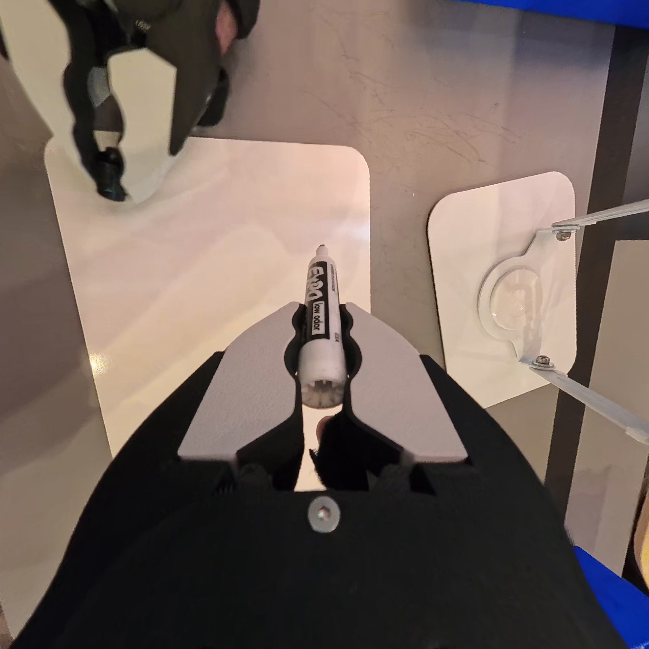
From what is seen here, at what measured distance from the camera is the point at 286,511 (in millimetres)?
50

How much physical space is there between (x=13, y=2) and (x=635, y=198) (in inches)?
19.98

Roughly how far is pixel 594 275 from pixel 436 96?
26.4 cm

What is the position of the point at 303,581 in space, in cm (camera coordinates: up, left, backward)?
(-4.0, 0.3, -4.2)

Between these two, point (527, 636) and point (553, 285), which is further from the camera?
point (553, 285)

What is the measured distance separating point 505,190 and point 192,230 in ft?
0.940

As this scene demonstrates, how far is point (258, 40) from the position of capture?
0.645ft

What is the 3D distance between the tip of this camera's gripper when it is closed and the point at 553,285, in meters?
0.289

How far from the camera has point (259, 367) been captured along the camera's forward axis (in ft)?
0.289

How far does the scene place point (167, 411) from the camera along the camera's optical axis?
0.072m

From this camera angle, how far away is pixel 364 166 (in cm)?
23.0

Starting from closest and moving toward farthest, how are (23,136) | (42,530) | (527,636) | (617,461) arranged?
(527,636)
(23,136)
(42,530)
(617,461)

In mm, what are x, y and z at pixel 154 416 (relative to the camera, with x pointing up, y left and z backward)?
(-24, 44, -71)

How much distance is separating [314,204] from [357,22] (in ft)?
0.451

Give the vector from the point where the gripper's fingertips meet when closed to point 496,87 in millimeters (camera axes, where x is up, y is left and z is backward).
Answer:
(204, -155, -99)

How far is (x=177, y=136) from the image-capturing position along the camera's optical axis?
141 millimetres

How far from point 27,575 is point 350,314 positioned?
353 mm

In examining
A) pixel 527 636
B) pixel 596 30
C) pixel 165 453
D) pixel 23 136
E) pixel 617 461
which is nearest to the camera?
pixel 527 636

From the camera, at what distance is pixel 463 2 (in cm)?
22.4

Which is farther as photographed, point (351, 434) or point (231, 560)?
point (351, 434)

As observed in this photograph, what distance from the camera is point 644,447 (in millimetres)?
387

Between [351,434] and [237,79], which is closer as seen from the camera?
[351,434]

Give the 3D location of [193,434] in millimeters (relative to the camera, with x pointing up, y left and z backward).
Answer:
(-27, 32, -67)

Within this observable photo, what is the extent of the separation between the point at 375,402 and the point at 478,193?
26.5 centimetres

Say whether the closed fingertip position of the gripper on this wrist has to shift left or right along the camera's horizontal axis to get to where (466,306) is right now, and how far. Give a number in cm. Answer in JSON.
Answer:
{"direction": "right", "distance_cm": 14.5}

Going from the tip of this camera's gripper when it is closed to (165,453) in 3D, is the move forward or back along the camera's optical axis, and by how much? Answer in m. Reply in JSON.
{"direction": "back", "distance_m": 0.082}

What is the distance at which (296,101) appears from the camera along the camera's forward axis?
0.210m
